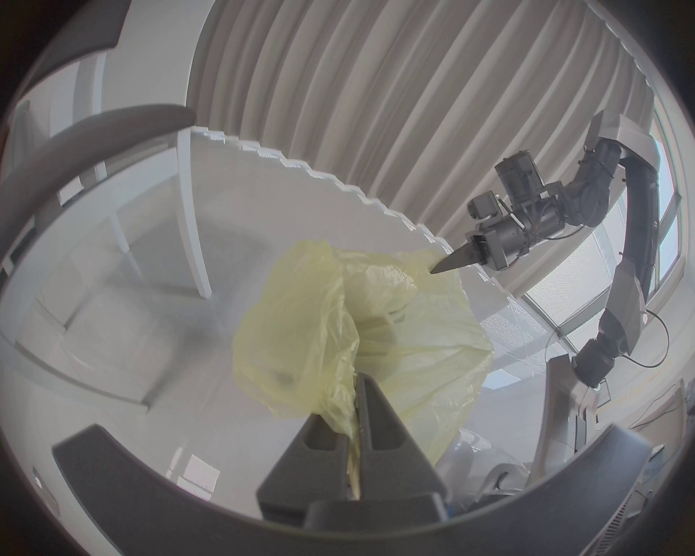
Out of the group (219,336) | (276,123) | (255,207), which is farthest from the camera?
(276,123)

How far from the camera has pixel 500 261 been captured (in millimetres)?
186

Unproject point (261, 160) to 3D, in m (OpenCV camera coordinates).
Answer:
(-0.619, -0.837, 1.118)

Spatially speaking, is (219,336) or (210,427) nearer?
(210,427)

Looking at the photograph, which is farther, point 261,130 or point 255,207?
point 261,130

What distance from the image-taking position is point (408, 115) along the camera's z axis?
803mm

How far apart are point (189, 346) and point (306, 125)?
53.19 inches

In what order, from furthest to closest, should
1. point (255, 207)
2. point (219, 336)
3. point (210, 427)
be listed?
point (255, 207)
point (219, 336)
point (210, 427)

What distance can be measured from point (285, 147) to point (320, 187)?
0.45 metres

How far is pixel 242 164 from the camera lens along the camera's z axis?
3.249ft

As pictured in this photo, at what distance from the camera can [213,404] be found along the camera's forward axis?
0.31m

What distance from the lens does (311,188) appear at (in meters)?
1.08

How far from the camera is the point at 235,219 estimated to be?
676mm

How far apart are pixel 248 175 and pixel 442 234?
4.354 feet

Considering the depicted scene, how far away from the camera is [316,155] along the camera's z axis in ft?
3.62

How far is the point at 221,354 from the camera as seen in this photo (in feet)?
1.27

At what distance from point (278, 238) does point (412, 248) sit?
0.75 m

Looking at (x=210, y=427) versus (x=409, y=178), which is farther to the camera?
(x=409, y=178)

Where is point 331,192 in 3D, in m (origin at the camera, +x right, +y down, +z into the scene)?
(-0.113, -0.556, 1.143)

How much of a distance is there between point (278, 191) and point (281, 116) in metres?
0.68

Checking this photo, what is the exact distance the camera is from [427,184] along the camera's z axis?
105.1cm

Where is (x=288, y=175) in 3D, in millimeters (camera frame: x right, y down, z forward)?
(-393, -673, 1097)

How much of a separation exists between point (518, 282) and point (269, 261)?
5.654 feet
